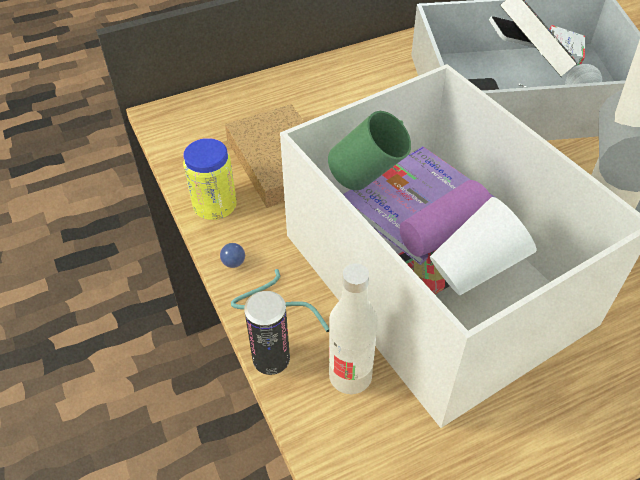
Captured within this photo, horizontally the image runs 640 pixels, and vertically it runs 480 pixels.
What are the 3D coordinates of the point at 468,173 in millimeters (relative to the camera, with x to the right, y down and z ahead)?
(244, -109, 1100)

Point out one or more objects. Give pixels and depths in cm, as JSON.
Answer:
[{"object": "mug", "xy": [364, 154], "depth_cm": 88.1}]

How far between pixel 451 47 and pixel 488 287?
24.50 inches

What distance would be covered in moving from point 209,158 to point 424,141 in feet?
1.19

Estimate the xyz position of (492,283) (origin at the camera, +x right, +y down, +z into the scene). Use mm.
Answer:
(266, 67, 1033)

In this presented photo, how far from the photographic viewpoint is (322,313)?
100.3 cm

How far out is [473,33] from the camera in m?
1.40

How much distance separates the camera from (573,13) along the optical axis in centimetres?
138.9

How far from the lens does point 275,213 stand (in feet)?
3.73

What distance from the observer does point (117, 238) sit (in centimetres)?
220.6

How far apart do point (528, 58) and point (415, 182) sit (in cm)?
59.6

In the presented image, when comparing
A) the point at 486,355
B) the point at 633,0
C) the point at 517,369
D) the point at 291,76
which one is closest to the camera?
the point at 486,355

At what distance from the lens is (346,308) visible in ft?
2.60

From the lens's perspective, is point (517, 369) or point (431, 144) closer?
point (517, 369)

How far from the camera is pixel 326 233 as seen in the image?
94.5cm

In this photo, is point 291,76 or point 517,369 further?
point 291,76

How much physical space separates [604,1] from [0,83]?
236.1cm

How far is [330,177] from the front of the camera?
3.459 feet
